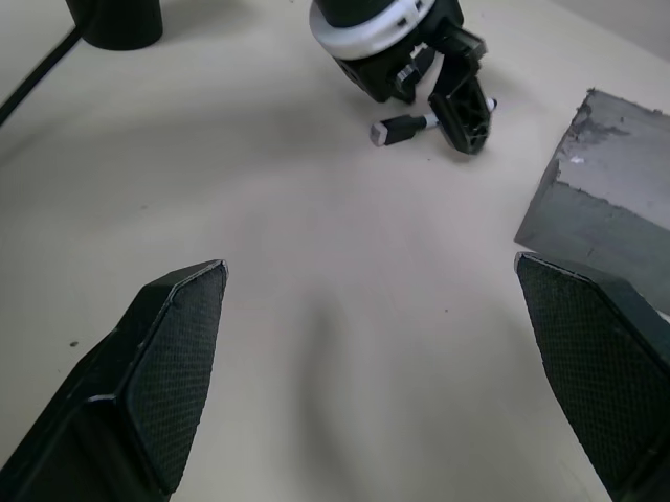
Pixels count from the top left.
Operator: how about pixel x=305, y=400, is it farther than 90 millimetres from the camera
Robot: yes
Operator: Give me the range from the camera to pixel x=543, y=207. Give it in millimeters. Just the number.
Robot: 200
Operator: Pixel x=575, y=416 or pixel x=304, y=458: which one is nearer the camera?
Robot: pixel x=575, y=416
